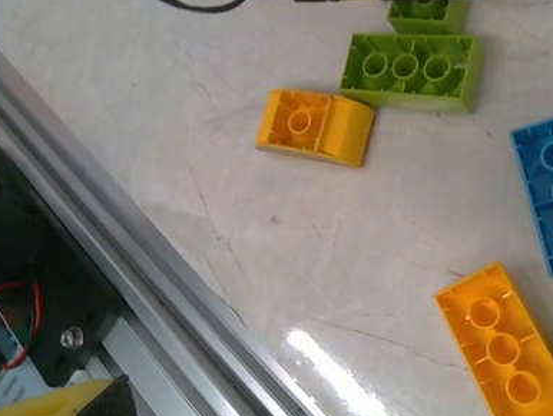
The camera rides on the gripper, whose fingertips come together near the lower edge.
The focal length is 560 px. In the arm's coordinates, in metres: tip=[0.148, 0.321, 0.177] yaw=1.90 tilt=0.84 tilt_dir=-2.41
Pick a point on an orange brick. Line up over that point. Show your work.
Orange brick: pixel (507, 350)
Where the gripper would land: (499, 379)
Error right in the picture ≈ 0.005 m
Error up in the picture ≈ 0.011 m
Picture right, in the arm's axes = (cos(yaw), sin(yaw)) = (cos(1.90), sin(1.90)) = (-0.323, 0.946)
Picture up, in the arm's axes = (-sin(yaw), cos(yaw)) = (-0.946, -0.323)
Move = error right × picture right + error up × picture up = 0.005 × (-0.323, 0.946) + 0.011 × (-0.946, -0.323) = (-0.012, 0.001) m
Target = tip + move = (0.148, 0.321) + (-0.012, 0.001) = (0.136, 0.322) m
Distance to move = √((-0.012)² + 0.001²) = 0.012 m
Lined up to begin with (within 0.02 m)? 0.012 < 0.02, so yes
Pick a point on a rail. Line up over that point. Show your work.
Rail: pixel (136, 312)
Where the gripper would land: (499, 379)
Error right in the picture ≈ -0.213 m
Error up in the picture ≈ 0.038 m
Picture right, in the arm's axes = (cos(yaw), sin(yaw)) = (cos(1.90), sin(1.90)) = (-0.323, 0.946)
Picture up, in the arm's axes = (-sin(yaw), cos(yaw)) = (-0.946, -0.323)
Move = error right × picture right + error up × picture up = -0.213 × (-0.323, 0.946) + 0.038 × (-0.946, -0.323) = (0.033, -0.214) m
Target = tip + move = (0.148, 0.321) + (0.033, -0.214) = (0.181, 0.107) m
Distance to move = √(0.033² + (-0.214)²) = 0.217 m
Lined up to begin with (within 0.02 m)? 0.217 ≥ 0.02, so no
